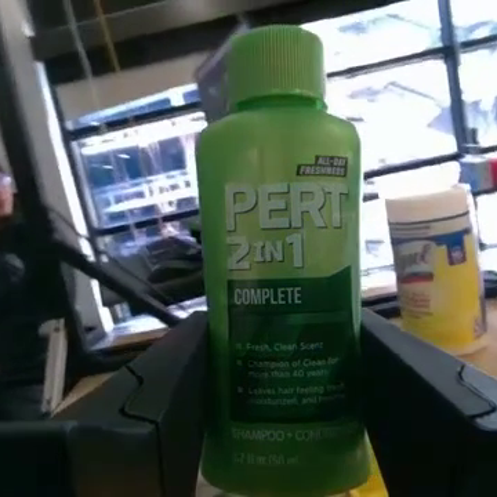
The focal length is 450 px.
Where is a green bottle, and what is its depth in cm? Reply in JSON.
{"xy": [279, 262], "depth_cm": 8.6}
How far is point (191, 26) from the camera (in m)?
3.115
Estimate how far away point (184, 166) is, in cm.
341.8
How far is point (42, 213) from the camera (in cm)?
72.9
